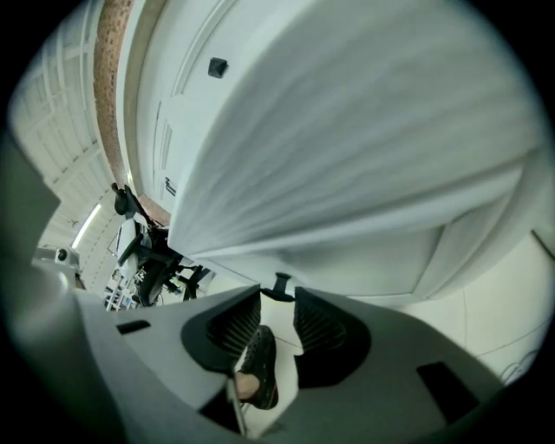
What's the camera depth reading for point <175, 129>?
21.5 cm
What's the camera depth reading for point <164, 239>?
75.0 cm
What's the camera depth reading for point <160, 264>?
65.1 cm
What's the camera depth reading for point <156, 235>?
69.4 cm
What's the camera depth reading for point <215, 280>?
96.7 cm
What's the camera depth reading for point <275, 325>?
41.8 cm
i need the depth for point <179, 264>
90.6 cm
